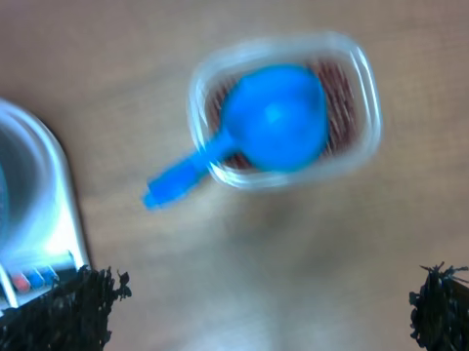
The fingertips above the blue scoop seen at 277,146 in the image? No.
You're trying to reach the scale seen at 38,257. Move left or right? Left.
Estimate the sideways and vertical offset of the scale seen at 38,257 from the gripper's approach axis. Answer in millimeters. Left: 230 mm and down: 134 mm.
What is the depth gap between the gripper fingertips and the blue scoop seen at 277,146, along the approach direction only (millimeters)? 155 mm.
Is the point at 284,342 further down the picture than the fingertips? Yes.
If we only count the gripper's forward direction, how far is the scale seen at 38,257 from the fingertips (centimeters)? 17.6 cm.
